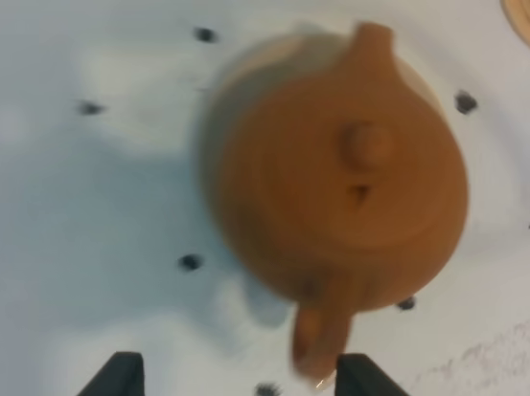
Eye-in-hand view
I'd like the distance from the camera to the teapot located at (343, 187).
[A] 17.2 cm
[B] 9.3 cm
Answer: A
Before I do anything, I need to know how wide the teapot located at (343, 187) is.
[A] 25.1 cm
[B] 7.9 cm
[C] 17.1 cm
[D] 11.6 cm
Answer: B
